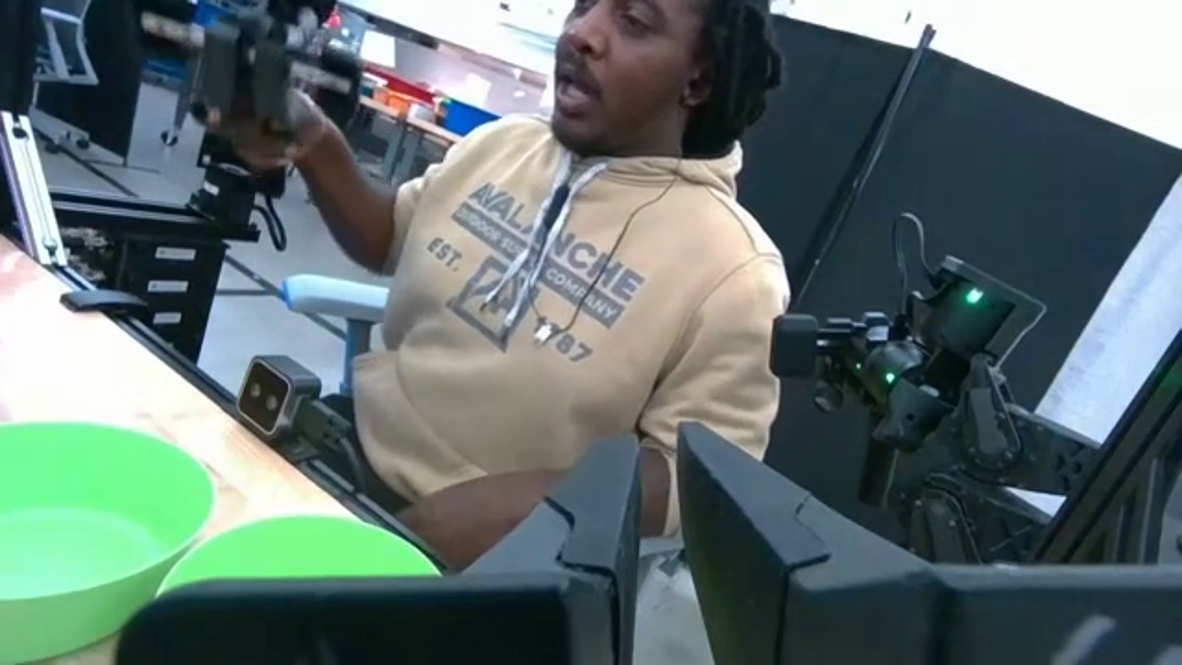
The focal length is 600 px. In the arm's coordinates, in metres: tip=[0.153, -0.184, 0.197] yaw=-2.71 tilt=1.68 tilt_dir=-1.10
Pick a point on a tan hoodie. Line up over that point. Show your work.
Tan hoodie: pixel (553, 316)
Going straight down, the gripper lands: below the image
Gap right in the image ≈ -0.025 m
Gap up in the image ≈ 0.386 m
Image right, in the arm's axes = (cos(yaw), sin(yaw)) = (cos(-2.71), sin(-2.71)) = (-0.908, -0.418)
Image up, in the arm's axes = (-sin(yaw), cos(yaw)) = (0.418, -0.908)
Move = gap right · image right + gap up · image up = -0.025 · (-0.908, -0.418) + 0.386 · (0.418, -0.908) = (0.184, -0.340) m
New position = tip + move = (0.153, -0.184) + (0.184, -0.340) = (0.337, -0.524) m
Distance to move = √(0.184² + (-0.340)²) = 0.387 m
Lined up before moving (within 0.02 m)? 0.387 ≥ 0.02, so no
